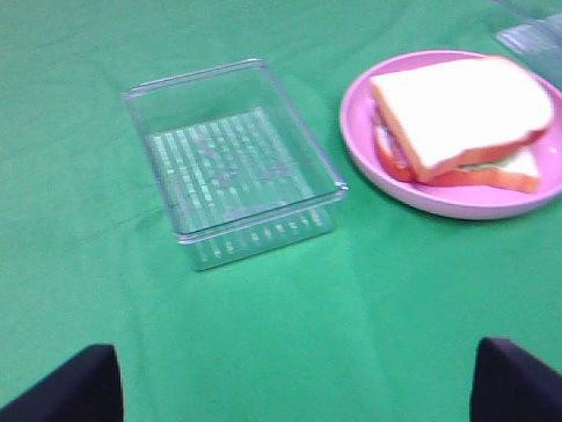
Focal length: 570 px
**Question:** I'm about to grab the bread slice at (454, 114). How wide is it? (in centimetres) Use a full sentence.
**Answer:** The true width of the bread slice at (454, 114) is 14.2 centimetres.

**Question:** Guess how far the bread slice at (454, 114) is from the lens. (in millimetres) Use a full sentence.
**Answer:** Measured from the camera, the bread slice at (454, 114) is 486 millimetres away.

